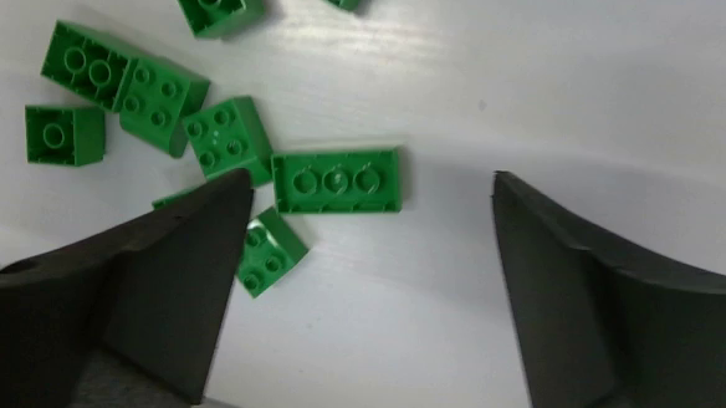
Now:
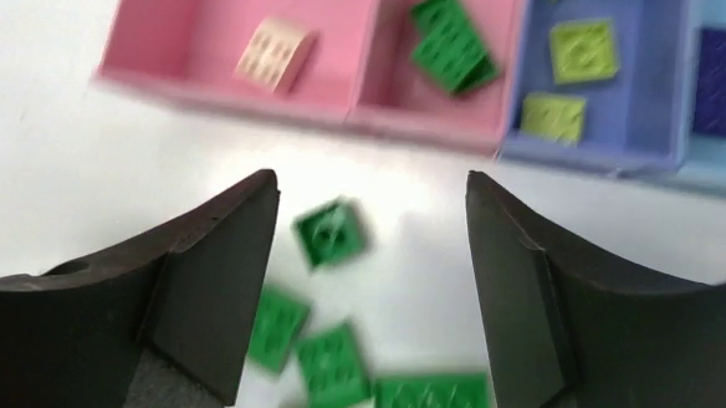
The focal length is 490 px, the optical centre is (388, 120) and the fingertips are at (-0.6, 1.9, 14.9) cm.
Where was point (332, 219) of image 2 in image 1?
out of view
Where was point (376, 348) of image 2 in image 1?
[279, 126]
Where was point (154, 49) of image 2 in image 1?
out of view
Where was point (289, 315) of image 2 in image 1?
[177, 88]
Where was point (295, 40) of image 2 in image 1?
out of view
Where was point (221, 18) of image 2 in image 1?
out of view
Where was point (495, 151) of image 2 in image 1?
out of view
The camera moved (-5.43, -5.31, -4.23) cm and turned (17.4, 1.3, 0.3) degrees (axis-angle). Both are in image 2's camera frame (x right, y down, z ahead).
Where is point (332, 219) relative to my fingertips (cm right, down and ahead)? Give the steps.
In image 1: out of view, so can't triangulate
Estimated depth ~ 28.5 cm
Right of the camera = (x - centre x) * depth / focal length = (332 - 388) * 28.5 / 490 = -3.3 cm
Down from the camera = (y - centre y) * depth / focal length = (219 - 120) * 28.5 / 490 = 5.8 cm
From the fingertips = (right, down, depth) - fingertips = (-3.3, 5.8, 28.5) - (-0.6, 1.9, 14.9) = (-2.7, 3.9, 13.6) cm
Between the fingers? no
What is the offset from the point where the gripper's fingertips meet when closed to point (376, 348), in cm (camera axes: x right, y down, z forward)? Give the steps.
In image 1: (279, 126)
Lens distortion: small
With the camera's turn undone = (279, 126) rotated by (-17.4, -1.3, -0.3) degrees = (262, 281)
Shift in x = 262 - 376 = -114 px
Pixels from centre = 262 - 388 = -126 px
Depth = (focal length * move right - pixels from centre * move ahead) / shift = (490 * (-5.43) - (-126) * (-4.23)) / (-114) = (-2660.7 - 532.98) / (-114) = -3193.68 / (-114) = 28.0 cm
Right of the camera = (x - centre x) * depth / focal length = (376 - 388) * 28.0 / 490 = -0.7 cm
Down from the camera = (y - centre y) * depth / focal length = (348 - 120) * 28.0 / 490 = 13.0 cm
From the fingertips = (right, down, depth) - fingertips = (-0.7, 13.0, 28.0) - (-0.6, 1.9, 14.9) = (-0.1, 11.1, 13.1) cm
Between the fingers? no
